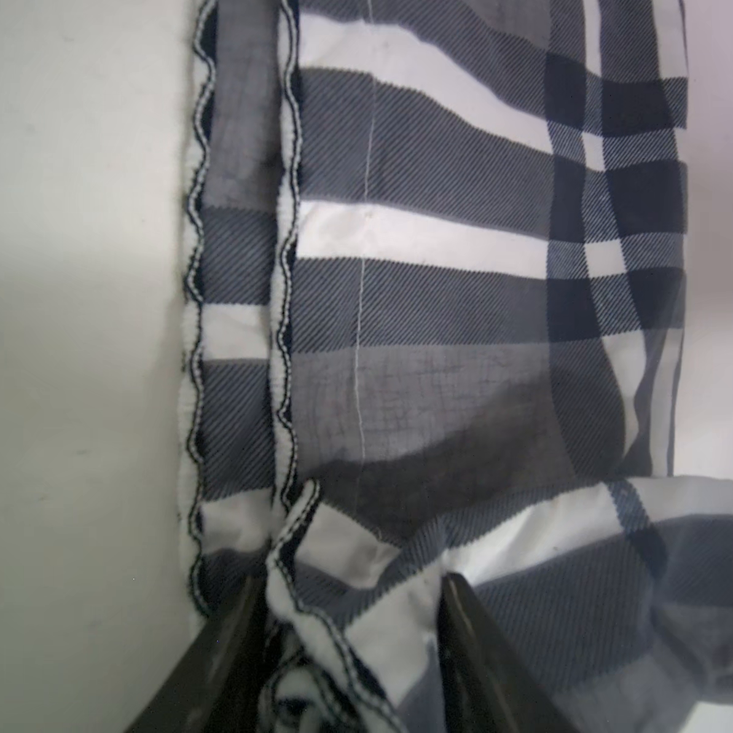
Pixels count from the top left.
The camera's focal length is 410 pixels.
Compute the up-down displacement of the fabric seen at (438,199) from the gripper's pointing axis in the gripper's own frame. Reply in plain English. Moving 7.3 cm up aligns it.
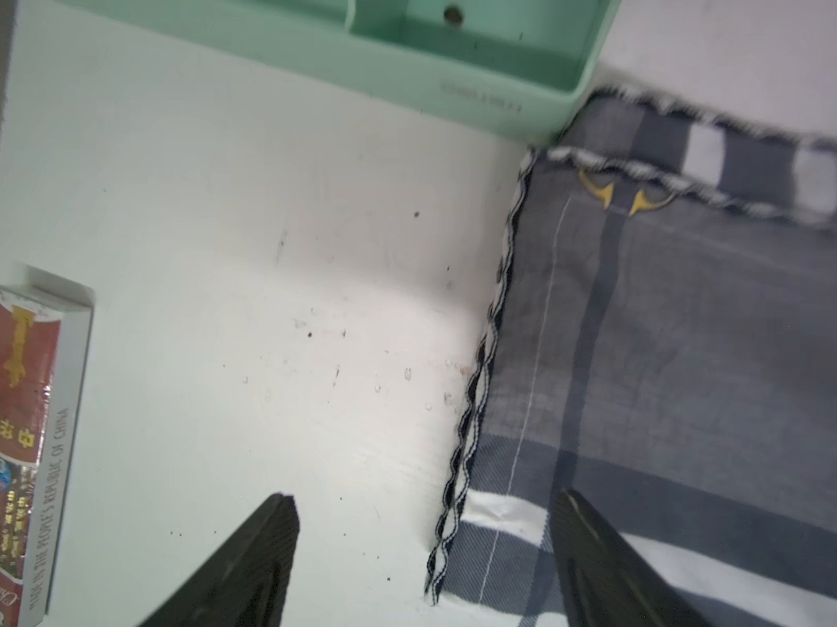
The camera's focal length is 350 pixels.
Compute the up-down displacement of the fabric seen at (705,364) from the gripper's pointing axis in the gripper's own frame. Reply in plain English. Moving 0.3 cm up aligns it.
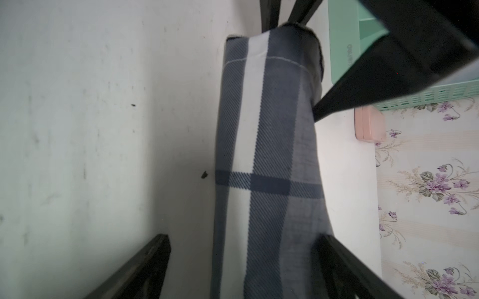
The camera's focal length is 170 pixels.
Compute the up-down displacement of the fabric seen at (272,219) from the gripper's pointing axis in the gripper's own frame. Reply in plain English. Moving 2.2 cm up aligns it.
